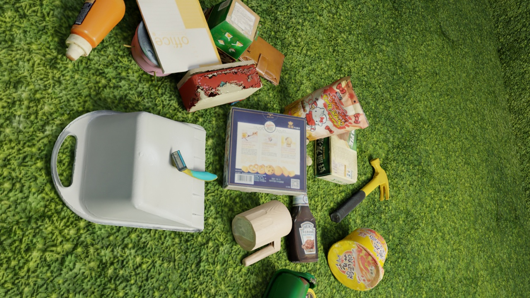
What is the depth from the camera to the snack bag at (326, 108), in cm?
93.7
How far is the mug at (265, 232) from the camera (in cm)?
82.1
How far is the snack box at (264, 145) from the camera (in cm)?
85.2
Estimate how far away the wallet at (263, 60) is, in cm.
96.6
